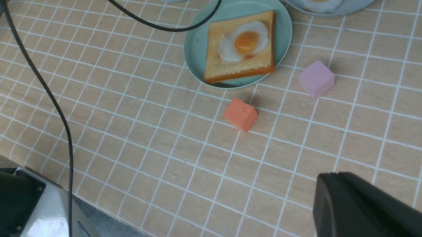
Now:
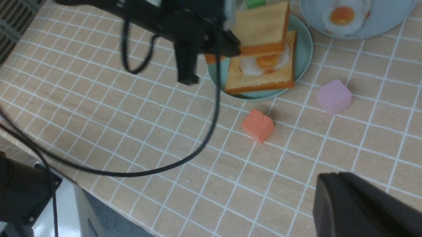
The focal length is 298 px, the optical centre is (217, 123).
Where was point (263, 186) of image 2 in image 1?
[250, 177]
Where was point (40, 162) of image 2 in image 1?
[21, 167]
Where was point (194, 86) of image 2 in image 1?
[173, 77]
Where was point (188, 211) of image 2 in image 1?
[176, 208]
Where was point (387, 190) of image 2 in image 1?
[376, 173]
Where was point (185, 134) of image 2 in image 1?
[167, 128]
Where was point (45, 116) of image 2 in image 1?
[23, 118]
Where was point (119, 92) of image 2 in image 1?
[95, 88]
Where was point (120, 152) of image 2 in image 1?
[102, 152]
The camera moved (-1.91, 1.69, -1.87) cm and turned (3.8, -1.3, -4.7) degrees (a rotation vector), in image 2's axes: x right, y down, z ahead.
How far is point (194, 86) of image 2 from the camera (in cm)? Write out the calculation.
Match in image 1: (173, 77)
Lens distortion: small
Corrected for the turn = (173, 77) rotated by (-3.8, 1.3, 4.7) degrees = (183, 94)
Shift in x = 183 - 194 = -11 px
Pixels from centre = 183 - 217 = -34 px
Depth = (focal length · move right - pixels from centre · move ahead) / shift = (298 · (-1.91) - (-34) · (-1.87)) / (-11) = (-569.18 - 63.58) / (-11) = -632.76 / (-11) = 57.5 cm
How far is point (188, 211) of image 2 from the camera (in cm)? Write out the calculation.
Match in image 1: (176, 208)
Lens distortion: small
Corrected for the turn = (176, 208) rotated by (-3.8, 1.3, 4.7) degrees = (174, 226)
Shift in y = 226 - 211 = 15 px
Pixels from centre = 226 - 123 = 103 px
Depth = (focal length · move down - pixels from centre · move ahead) / shift = (298 · 1.69 - 103 · (-1.87)) / 15 = (503.62 - (-192.61)) / 15 = 696.23 / 15 = 46.4 cm
